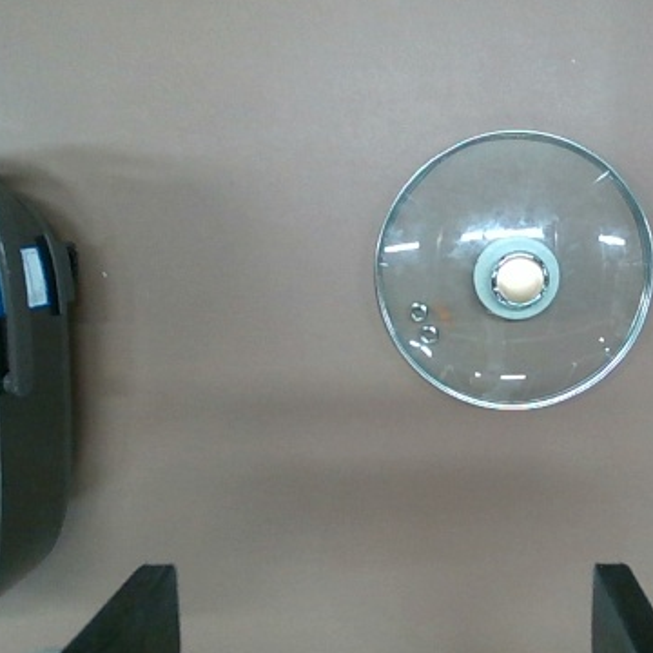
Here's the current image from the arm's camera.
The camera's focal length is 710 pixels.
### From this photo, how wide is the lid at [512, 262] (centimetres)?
23.7 centimetres.

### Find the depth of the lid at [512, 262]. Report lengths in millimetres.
561 millimetres.

